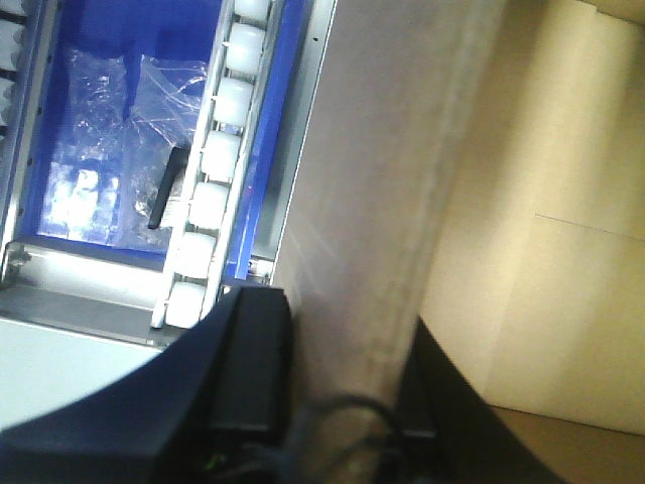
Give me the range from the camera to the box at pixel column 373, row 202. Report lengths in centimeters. 7.6 centimeters
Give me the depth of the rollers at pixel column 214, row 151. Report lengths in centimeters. 34.6 centimeters
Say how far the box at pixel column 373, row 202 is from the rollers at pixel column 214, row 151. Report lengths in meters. 0.285 meters
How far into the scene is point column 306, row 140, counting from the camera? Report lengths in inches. 6.8 inches
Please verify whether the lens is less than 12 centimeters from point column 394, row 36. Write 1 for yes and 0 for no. 1
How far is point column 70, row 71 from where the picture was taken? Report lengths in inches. 32.4 inches
